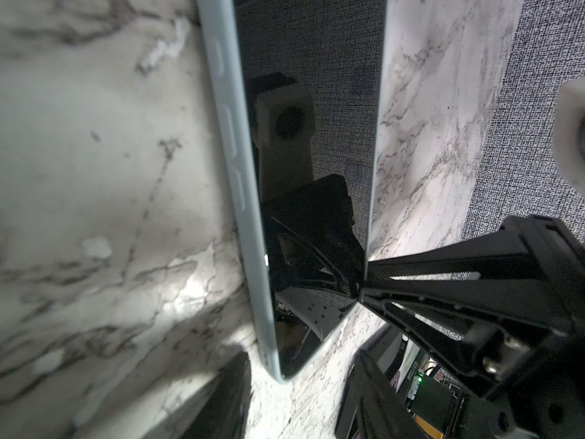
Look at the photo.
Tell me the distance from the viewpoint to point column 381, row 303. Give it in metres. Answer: 0.130 metres.
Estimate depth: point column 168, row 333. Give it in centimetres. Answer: 7.0 centimetres.
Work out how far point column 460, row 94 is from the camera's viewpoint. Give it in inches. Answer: 9.5 inches.
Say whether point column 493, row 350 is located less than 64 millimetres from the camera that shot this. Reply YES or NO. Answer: NO.
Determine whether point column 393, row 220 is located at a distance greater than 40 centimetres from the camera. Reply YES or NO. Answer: NO.
